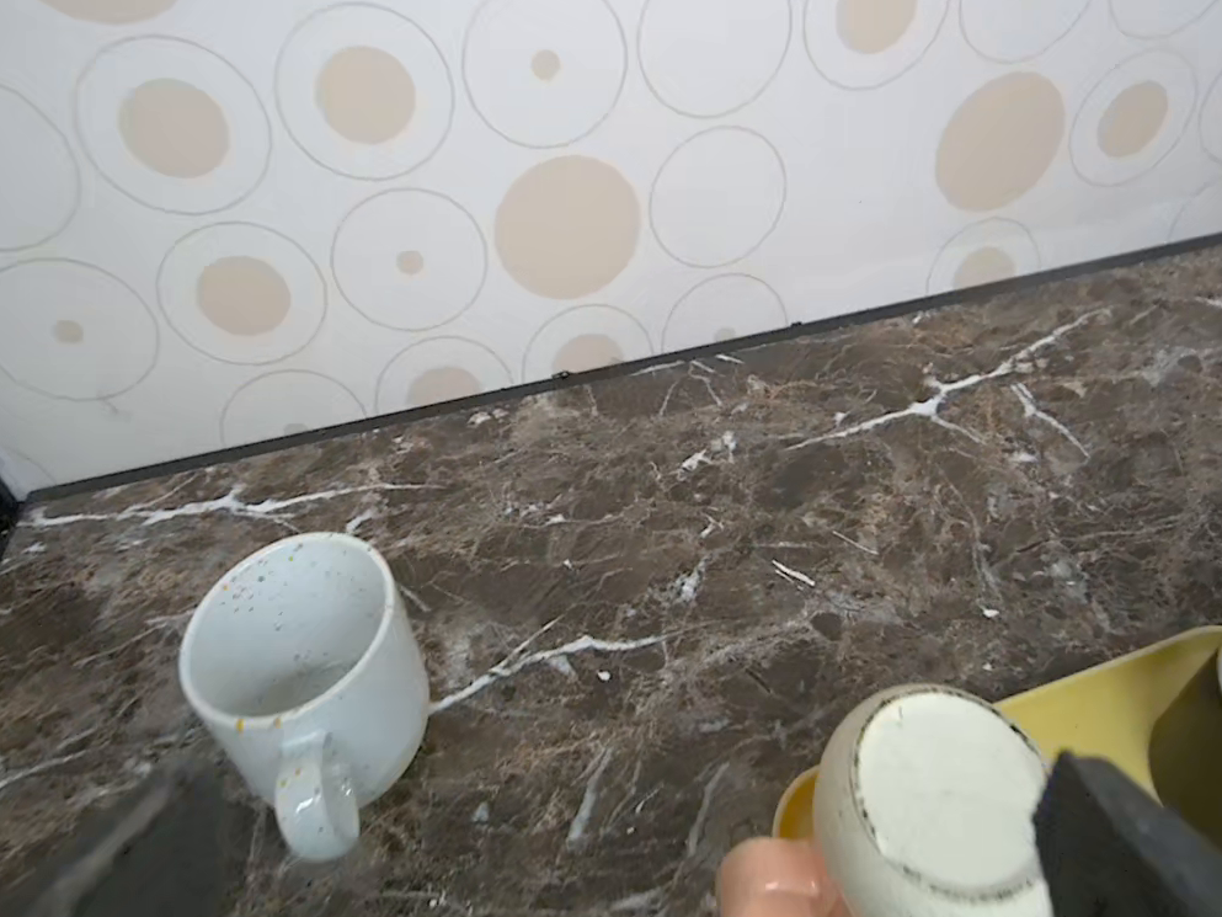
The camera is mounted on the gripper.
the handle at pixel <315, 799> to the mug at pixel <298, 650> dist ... 11.7cm
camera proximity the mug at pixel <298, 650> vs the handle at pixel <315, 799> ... The handle
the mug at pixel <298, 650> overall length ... 11.7cm
